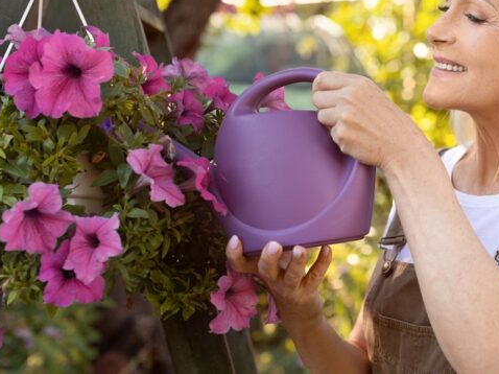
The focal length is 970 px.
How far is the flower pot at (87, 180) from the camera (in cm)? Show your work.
Endpoints: (86, 155), (84, 211)
Actual size ≈ 6.8 cm
Size in pixels = √((86 - 84)² + (211 - 155)²) = 56 px
Depth = focal length × actual size / size in pixels = 970 × 6.8 / 56 = 117.8 cm
